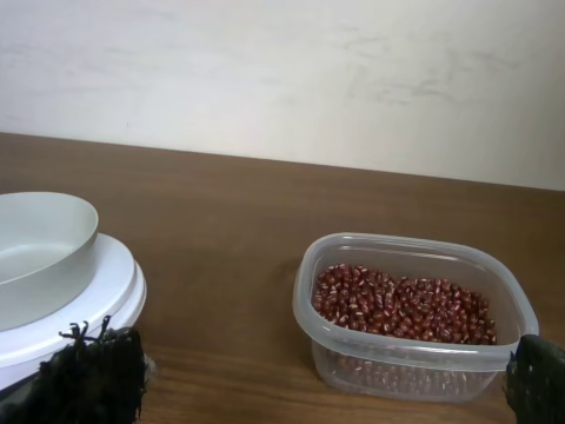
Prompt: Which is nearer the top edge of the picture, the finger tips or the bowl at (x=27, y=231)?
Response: The bowl at (x=27, y=231).

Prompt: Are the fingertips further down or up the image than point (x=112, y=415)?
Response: Up.

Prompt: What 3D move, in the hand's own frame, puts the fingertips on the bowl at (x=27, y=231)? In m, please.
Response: Left: 0.249 m; down: 0.071 m; forward: 0.199 m.

